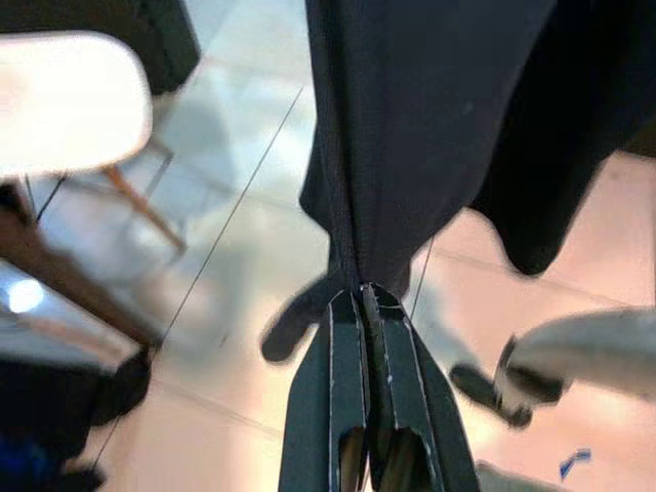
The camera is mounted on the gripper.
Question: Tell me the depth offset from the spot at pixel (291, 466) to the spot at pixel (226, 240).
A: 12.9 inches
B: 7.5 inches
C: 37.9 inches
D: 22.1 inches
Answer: C: 37.9 inches

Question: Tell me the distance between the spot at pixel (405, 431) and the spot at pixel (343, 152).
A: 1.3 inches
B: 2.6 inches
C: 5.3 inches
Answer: B: 2.6 inches

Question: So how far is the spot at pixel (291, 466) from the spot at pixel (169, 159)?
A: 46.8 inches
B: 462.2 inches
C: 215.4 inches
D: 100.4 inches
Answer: A: 46.8 inches

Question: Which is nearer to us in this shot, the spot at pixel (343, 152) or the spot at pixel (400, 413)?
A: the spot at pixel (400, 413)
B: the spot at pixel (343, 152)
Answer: A: the spot at pixel (400, 413)

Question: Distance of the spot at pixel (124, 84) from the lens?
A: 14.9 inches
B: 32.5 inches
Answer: B: 32.5 inches

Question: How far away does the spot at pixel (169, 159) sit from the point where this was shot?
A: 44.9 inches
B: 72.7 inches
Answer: A: 44.9 inches

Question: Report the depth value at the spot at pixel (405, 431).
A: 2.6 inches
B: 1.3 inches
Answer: A: 2.6 inches

